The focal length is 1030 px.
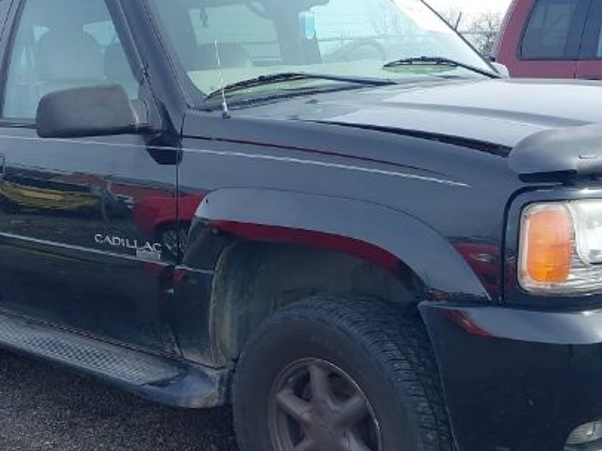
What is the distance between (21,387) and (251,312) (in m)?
1.99

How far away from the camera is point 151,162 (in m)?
3.51

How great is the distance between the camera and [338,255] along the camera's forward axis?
3246 millimetres

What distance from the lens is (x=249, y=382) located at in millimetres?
3235

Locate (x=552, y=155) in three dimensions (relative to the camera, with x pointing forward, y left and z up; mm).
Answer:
(2625, -629, 175)

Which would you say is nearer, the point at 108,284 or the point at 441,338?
the point at 441,338

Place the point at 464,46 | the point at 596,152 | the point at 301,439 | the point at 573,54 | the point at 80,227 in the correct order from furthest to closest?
the point at 573,54, the point at 464,46, the point at 80,227, the point at 301,439, the point at 596,152

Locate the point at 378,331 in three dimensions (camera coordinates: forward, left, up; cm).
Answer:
(289, -22, -30)

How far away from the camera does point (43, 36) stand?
4.19m

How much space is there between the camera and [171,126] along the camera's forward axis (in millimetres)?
3466

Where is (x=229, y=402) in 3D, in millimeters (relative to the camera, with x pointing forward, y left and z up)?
(3545, 250, -615)

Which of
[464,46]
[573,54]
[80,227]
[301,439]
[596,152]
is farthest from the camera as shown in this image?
[573,54]

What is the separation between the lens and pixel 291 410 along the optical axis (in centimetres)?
316

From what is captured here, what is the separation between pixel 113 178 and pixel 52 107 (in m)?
0.43

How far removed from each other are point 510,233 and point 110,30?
1870 millimetres

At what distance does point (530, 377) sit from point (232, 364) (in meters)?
1.24

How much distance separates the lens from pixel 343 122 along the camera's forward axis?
3.10m

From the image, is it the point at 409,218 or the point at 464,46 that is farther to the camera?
the point at 464,46

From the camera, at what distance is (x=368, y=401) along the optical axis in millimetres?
2928

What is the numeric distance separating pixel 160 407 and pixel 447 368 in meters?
2.16

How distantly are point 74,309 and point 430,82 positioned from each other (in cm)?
161

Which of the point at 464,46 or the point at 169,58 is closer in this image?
the point at 169,58

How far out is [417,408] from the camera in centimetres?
279
